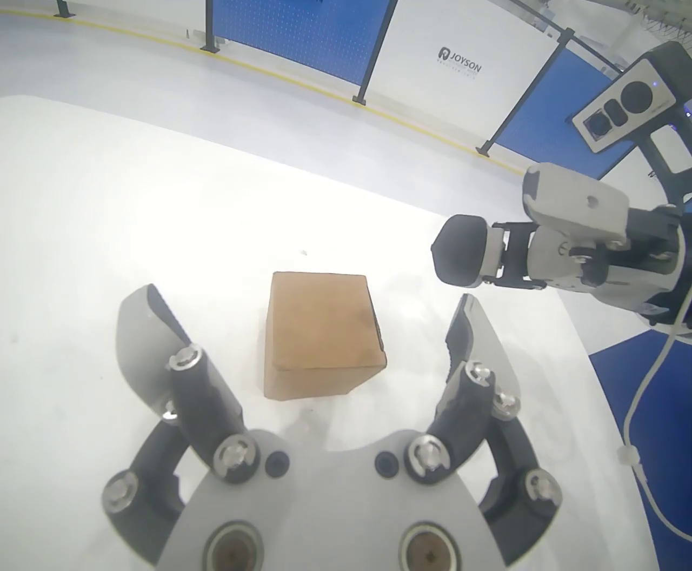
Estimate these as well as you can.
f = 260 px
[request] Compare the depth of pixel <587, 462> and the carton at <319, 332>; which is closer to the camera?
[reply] the carton at <319, 332>
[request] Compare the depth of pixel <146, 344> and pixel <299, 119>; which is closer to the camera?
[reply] pixel <146, 344>
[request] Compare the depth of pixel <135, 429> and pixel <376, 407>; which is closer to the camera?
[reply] pixel <135, 429>
